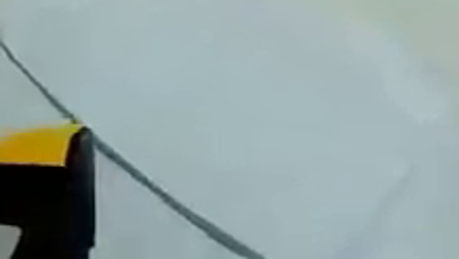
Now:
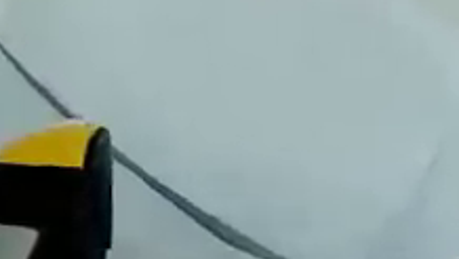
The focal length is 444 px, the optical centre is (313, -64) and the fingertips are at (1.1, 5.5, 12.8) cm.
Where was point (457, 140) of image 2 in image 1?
[419, 174]
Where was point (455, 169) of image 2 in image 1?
[419, 194]
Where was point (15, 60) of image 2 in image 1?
[41, 85]
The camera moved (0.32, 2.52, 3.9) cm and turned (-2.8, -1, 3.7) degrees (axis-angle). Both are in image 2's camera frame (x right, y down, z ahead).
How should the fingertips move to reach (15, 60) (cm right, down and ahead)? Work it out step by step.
Same point in image 1: (41, 85)
Lens distortion: too large to triangulate
Estimated depth ≈ 20.1 cm
Right of the camera ≈ -16.7 cm
Down from the camera ≈ 6.9 cm
From the fingertips = (right, down, depth) - fingertips = (-16.7, 6.9, 20.1) - (1.1, 5.5, 12.8) = (-17.8, 1.4, 7.3) cm
If I closed now, would that point be between the fingertips? no
